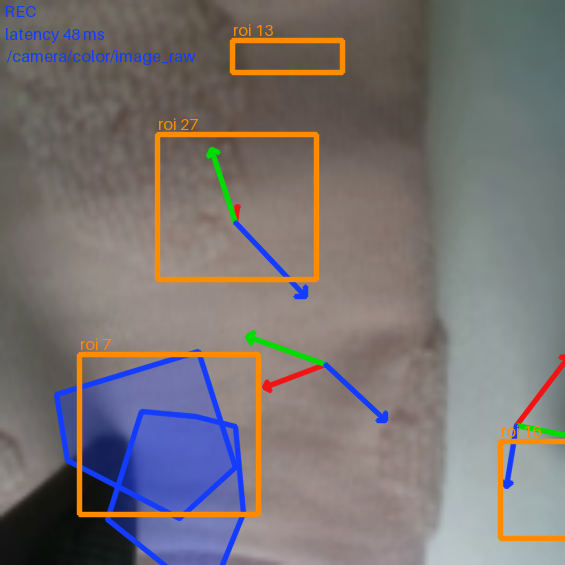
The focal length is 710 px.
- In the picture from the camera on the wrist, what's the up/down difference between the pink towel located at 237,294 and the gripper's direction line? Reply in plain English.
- 3.1 centimetres up relative to the gripper axis.
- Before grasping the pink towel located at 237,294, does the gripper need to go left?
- Yes.
